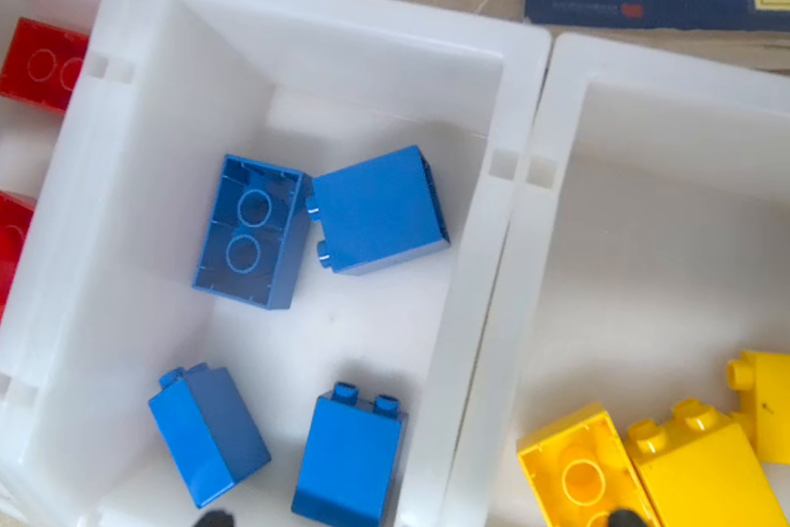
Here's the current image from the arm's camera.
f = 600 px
The square blue brick seen at x=372, y=203: how wide? 4.0 centimeters
Checking: how far is the yellow lego seen at x=580, y=473 from my camera right now? 19.1 centimeters
Measure the yellow lego seen at x=580, y=473 to the square blue brick seen at x=372, y=203, straight line. 10.5 centimeters
